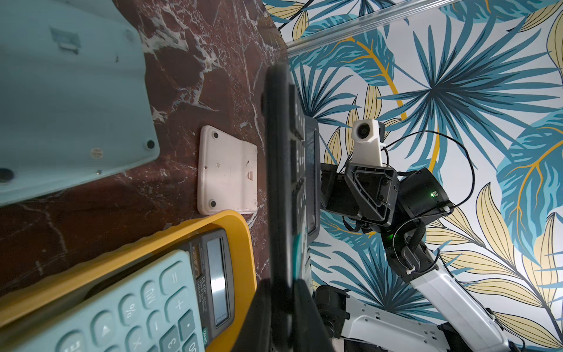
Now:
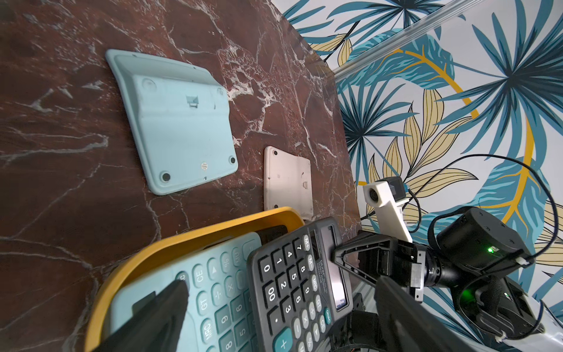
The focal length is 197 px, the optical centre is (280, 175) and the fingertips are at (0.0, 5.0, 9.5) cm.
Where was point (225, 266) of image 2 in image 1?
[128, 316]
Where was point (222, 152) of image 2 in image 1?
[132, 134]
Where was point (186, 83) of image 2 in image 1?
[51, 4]
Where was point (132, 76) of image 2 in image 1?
out of view
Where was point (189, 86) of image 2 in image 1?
[58, 10]
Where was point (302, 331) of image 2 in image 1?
out of view
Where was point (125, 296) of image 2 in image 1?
out of view
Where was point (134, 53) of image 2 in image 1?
out of view
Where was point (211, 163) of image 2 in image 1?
[110, 149]
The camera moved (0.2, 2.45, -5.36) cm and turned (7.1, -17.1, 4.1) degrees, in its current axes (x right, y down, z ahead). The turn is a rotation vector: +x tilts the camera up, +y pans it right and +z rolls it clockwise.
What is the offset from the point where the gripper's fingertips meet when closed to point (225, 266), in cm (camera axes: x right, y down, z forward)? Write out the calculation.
Match in image 1: (128, 316)
Lens distortion: small
Corrected for the turn = (128, 316) rotated by (-7.1, 17.1, -4.1) degrees = (207, 338)
Shift in y = 338 − 266 = 72 px
Pixels from centre = 338 − 175 = 163 px
Depth = (focal length × move down − pixels from centre × move ahead) / shift = (197 × 2.45 − 163 × (-5.36)) / 72 = (482.65 − (-873.68)) / 72 = 1356.33 / 72 = 18.8 cm
Right of the camera ≈ -5.3 cm
Down from the camera ≈ 8.2 cm
Offset = (right, down, depth) − fingertips = (-5.3, 8.2, 18.8) − (0.0, 5.0, 9.5) = (-5.3, 3.2, 9.3) cm
If I closed now, would that point be between the fingertips? no
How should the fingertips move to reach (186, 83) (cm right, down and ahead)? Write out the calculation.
Match in image 1: (51, 4)
Lens distortion: small
Corrected for the turn = (51, 4) rotated by (-7.1, 17.1, -4.1) degrees = (159, 84)
Shift in x = 159 − 186 = -27 px
Pixels from centre = 159 − 280 = -121 px
Depth = (focal length × move right − pixels from centre × move ahead) / shift = (197 × 0.2 − (-121) × (-5.36)) / (-27) = (39.4 − 648.56) / (-27) = -609.16 / (-27) = 22.6 cm
Right of the camera ≈ -10.8 cm
Down from the camera ≈ -9.9 cm
Offset = (right, down, depth) − fingertips = (-10.8, -9.9, 22.6) − (0.0, 5.0, 9.5) = (-10.8, -14.9, 13.1) cm
If I closed now, would that point be between the fingertips? no
